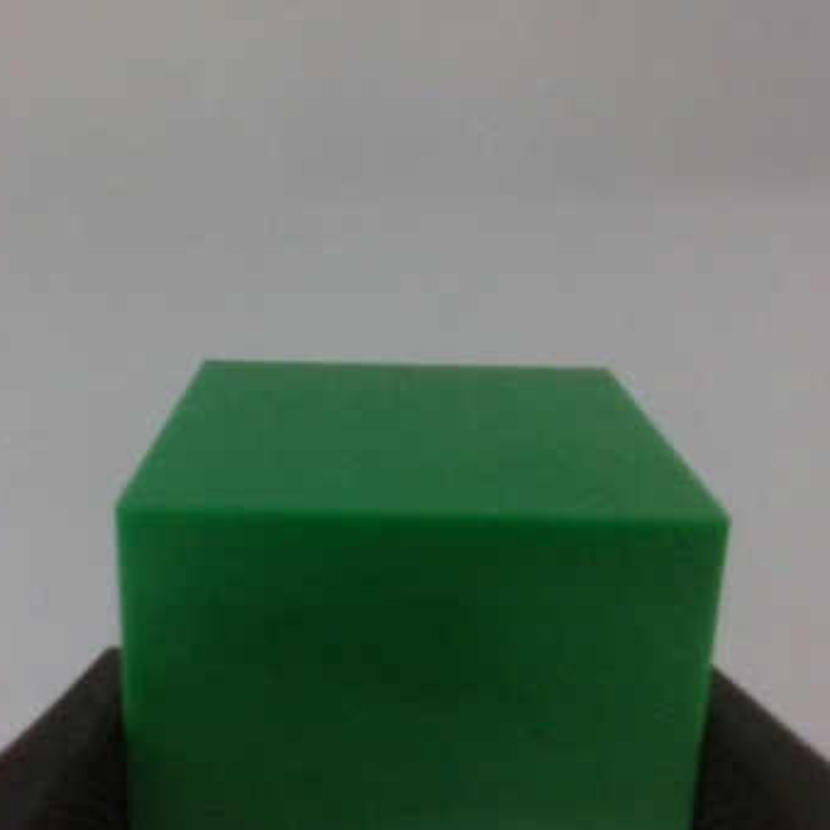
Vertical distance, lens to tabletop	23.6 cm.
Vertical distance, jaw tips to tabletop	12.3 cm.
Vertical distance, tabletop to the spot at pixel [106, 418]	0.0 cm.
